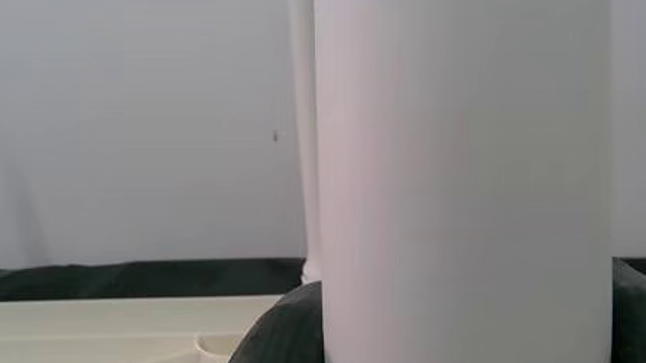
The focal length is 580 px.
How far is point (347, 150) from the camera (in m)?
0.064
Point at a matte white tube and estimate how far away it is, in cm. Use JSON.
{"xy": [462, 6], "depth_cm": 5.7}
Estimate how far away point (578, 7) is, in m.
0.061
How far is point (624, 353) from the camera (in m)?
0.066
